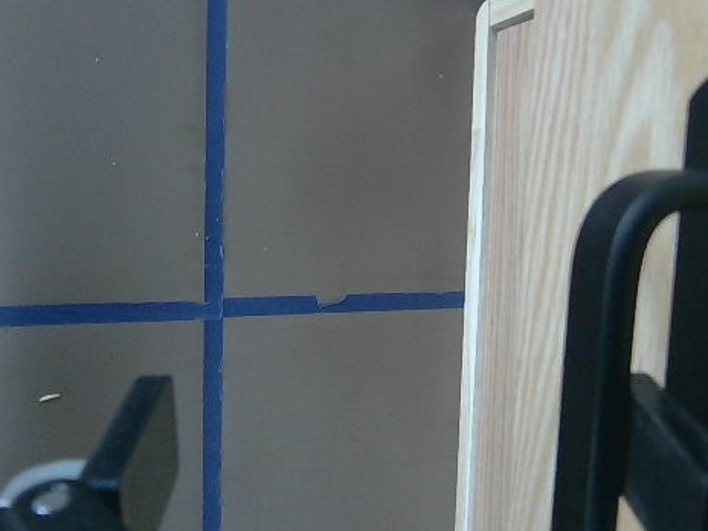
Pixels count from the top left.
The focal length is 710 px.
range to the spot at (484, 286): 38.6 cm
range to the handle seen at (591, 394): 13.9 cm
range to the spot at (148, 179): 35.0 cm
range to the spot at (196, 417): 37.5 cm
